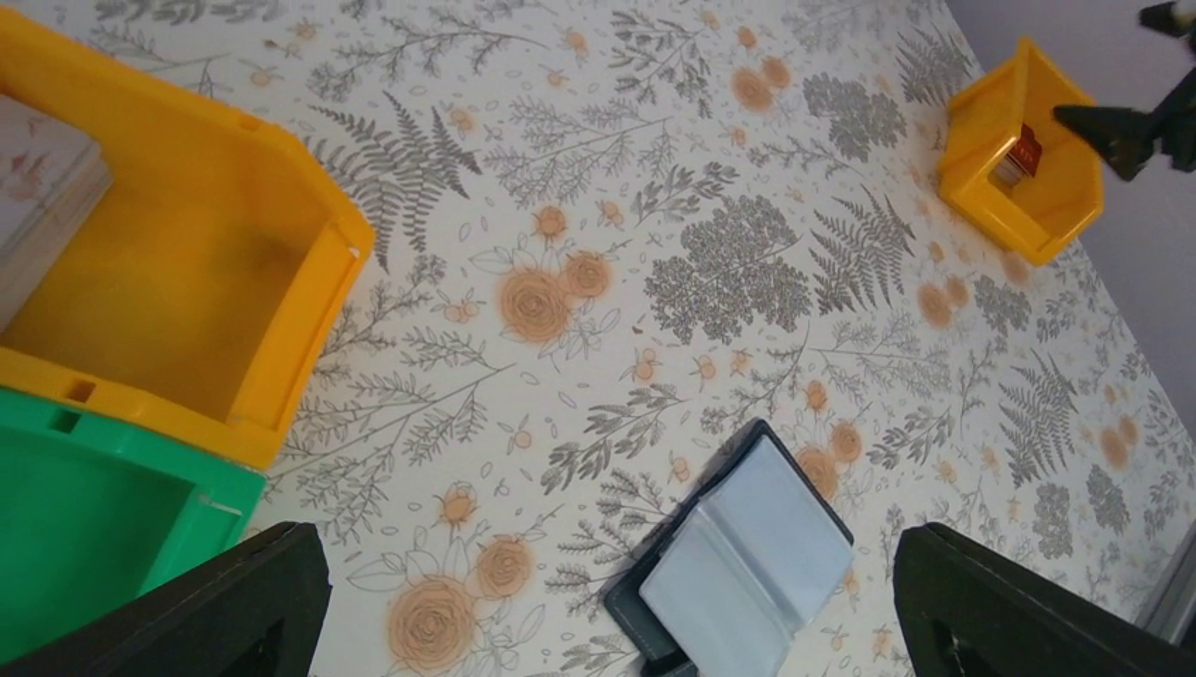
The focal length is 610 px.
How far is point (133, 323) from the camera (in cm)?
26.4
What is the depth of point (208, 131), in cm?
23.5
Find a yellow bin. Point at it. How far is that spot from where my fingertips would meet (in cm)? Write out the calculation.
Where the fingertips would meet: at (612, 557), depth: about 9.5 cm
Yellow bin: at (164, 334), depth: about 26.8 cm
Ahead = object depth - fingertip depth = 26.8 - 9.5 = 17.3 cm
Right of the fingertips: about -19.5 cm
Down from the fingertips: about -3.5 cm
Distance = sqrt(ahead^2 + right^2 + down^2) = sqrt(17.3^2 + (-19.5)^2 + (-3.5)^2) = 26.3 cm
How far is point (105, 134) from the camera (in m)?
0.244
